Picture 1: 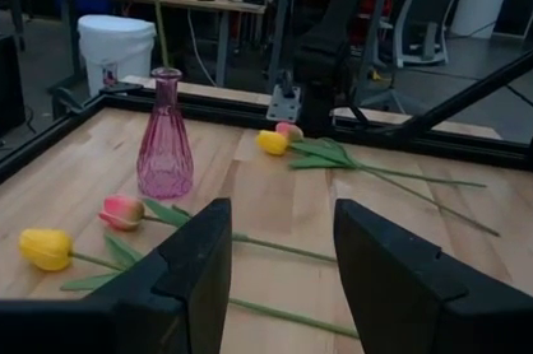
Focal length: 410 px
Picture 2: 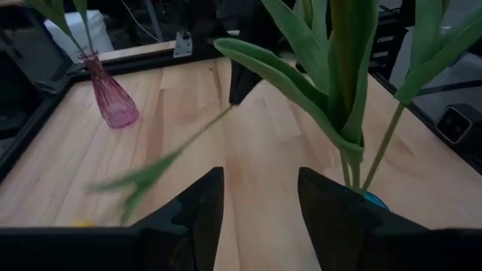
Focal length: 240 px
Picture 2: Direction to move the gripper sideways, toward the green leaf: right.
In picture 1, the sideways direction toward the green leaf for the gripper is left.
